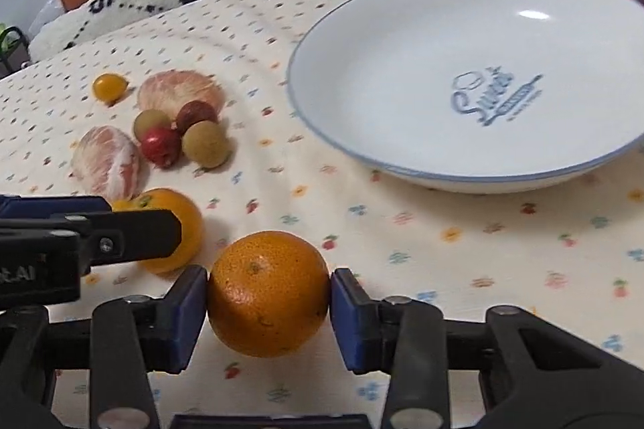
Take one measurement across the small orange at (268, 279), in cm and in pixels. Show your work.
Real size ≈ 3.6 cm
Edge pixels: (268, 231), (268, 357)
Size in pixels = 357 − 231 = 126 px
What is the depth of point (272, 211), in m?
0.239
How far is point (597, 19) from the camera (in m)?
0.237
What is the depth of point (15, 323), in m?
0.081
